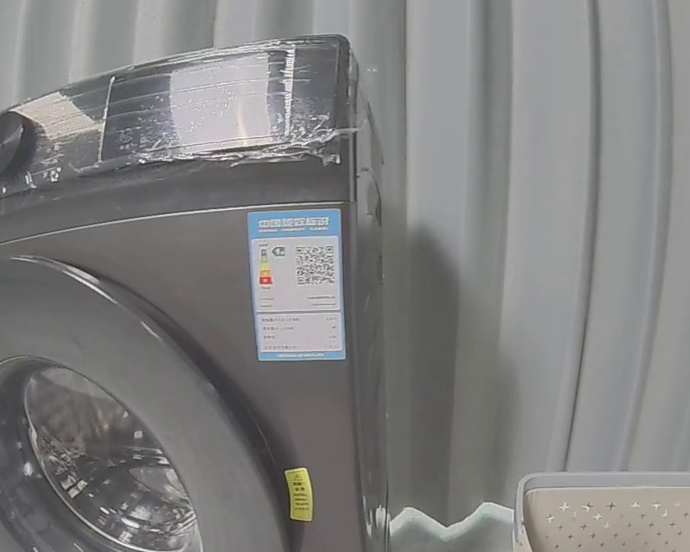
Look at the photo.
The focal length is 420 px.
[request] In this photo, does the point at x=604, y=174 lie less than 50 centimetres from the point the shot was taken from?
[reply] no
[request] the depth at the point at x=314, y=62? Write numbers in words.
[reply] twenty-nine centimetres
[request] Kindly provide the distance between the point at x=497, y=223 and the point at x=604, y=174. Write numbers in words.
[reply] twenty-seven centimetres
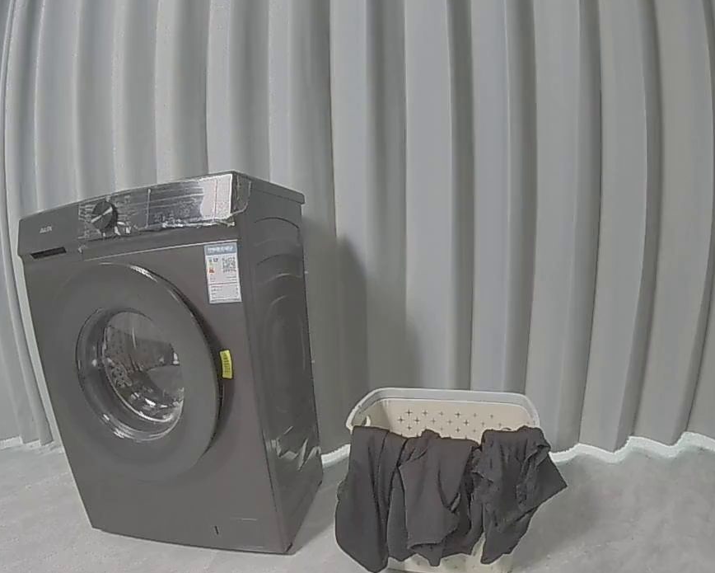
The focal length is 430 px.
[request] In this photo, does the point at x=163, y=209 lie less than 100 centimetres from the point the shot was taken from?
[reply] yes
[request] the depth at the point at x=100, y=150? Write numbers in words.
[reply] one hundred forty-four centimetres
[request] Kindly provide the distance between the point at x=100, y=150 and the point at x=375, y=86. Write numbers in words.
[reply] ninety-seven centimetres
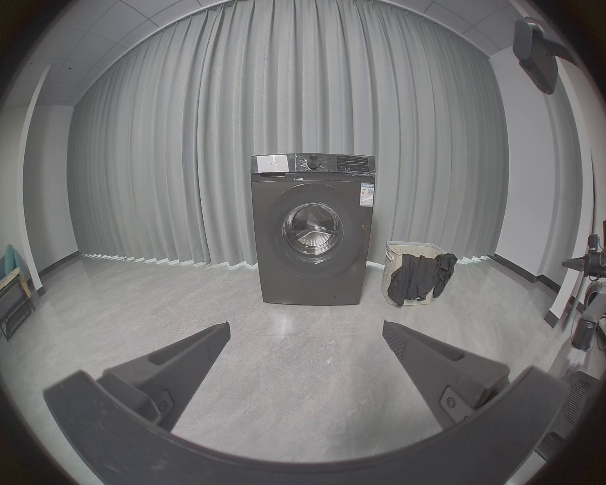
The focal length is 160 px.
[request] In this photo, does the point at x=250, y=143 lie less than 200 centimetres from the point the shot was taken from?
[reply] yes
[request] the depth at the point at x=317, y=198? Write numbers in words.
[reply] seventy-five centimetres
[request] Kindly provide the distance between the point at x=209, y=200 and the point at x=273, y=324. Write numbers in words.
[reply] one hundred eleven centimetres
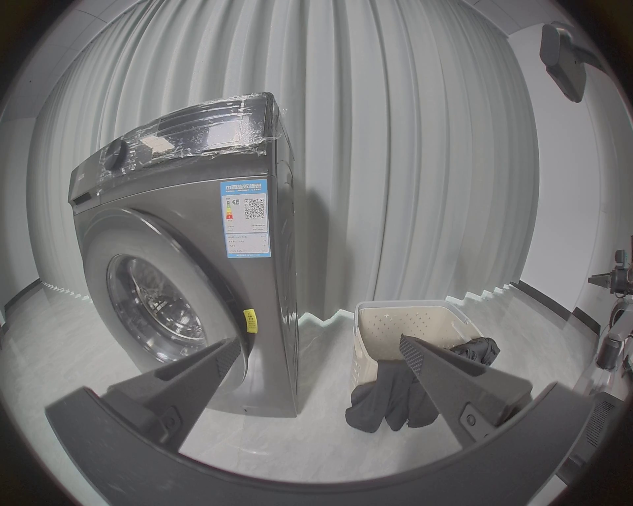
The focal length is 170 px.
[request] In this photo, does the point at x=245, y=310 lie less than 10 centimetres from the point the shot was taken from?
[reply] no
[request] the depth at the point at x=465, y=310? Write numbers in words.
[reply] ninety-five centimetres
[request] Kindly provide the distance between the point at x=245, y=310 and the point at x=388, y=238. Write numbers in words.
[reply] eighty centimetres
